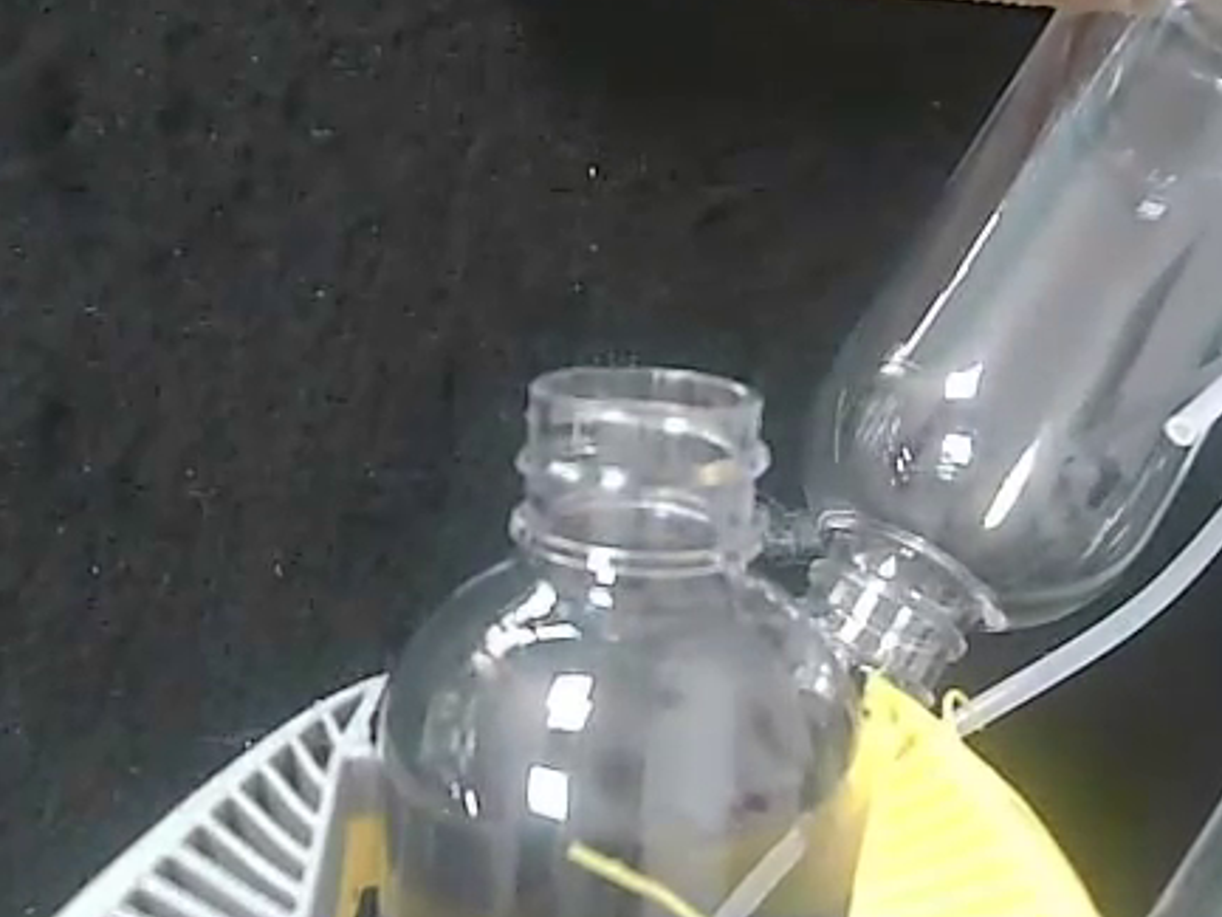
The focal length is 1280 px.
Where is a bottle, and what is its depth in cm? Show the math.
Pixel: (616, 695)
Edge pixels: (386, 797), (852, 806)
Size in pixels = sqrt((852 - 386)^2 + (806 - 797)^2) = 466 px
Actual size: about 4.0 cm
Depth = focal length * actual size / size in pixels = 1280 * 4.0 / 466 = 11.0 cm
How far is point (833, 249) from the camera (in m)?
0.18
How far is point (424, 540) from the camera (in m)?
0.18
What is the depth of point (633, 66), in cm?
19.3
